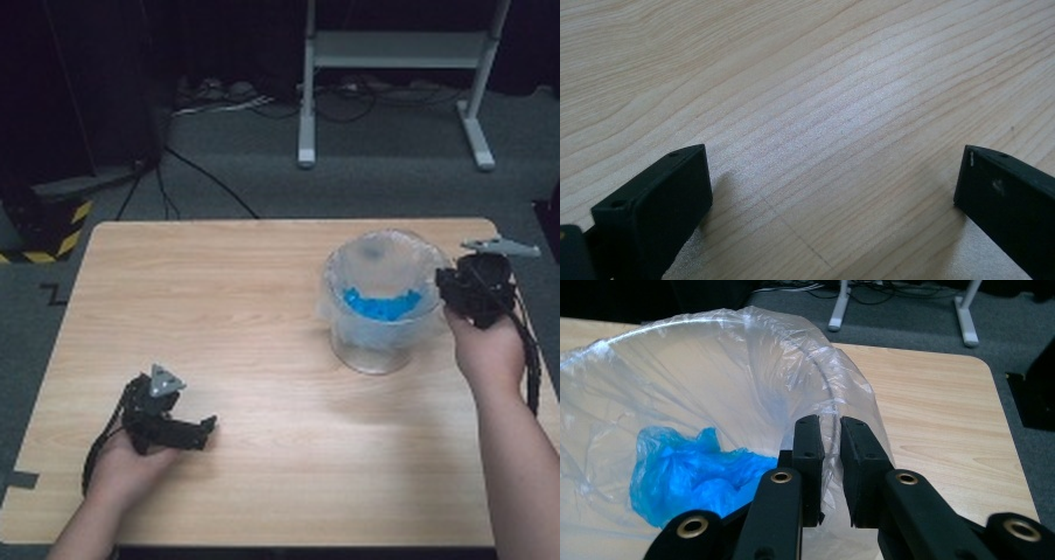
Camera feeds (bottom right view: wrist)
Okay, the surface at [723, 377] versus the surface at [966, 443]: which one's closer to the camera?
The surface at [723, 377].
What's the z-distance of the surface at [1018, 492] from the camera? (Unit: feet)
Approximately 0.8 ft.
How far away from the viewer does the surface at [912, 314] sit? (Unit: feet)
Approximately 5.1 ft.
